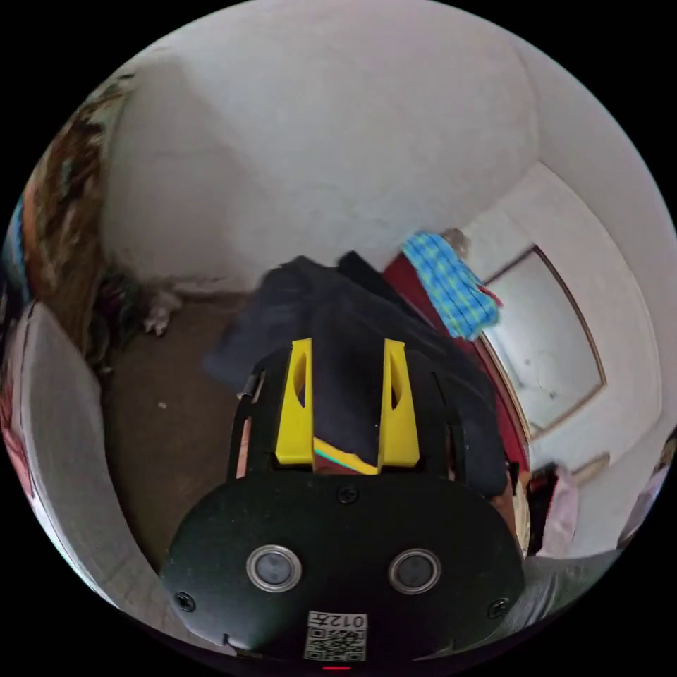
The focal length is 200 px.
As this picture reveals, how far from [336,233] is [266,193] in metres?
0.59

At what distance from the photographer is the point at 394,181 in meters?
1.02

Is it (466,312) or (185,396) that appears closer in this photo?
(185,396)

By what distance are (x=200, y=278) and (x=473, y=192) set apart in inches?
93.32

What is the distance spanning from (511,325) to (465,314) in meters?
0.73

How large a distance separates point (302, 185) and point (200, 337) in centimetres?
104.7

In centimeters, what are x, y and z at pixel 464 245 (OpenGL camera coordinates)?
(134.1, 108.7, -176.5)

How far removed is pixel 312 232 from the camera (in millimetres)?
1180

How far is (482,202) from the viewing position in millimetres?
1408

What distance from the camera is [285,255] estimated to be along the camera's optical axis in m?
1.26

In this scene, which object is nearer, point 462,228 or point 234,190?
point 234,190

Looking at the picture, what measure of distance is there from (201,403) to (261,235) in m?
1.00

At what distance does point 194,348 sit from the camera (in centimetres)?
97.6

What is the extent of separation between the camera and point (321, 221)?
3.717 ft

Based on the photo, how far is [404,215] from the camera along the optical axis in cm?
134.0

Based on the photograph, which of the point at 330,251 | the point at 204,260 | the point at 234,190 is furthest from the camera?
the point at 330,251

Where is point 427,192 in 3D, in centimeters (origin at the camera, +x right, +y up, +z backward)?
(66.6, 117.2, -118.3)

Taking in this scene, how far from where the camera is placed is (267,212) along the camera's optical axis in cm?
90.9

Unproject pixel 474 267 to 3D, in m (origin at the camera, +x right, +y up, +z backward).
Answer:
(1.451, 0.838, -1.779)

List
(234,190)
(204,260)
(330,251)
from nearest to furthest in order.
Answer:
1. (234,190)
2. (204,260)
3. (330,251)

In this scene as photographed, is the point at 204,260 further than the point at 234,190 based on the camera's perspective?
Yes

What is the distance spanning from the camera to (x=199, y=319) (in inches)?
41.95

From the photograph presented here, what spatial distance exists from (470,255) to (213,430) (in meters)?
2.69
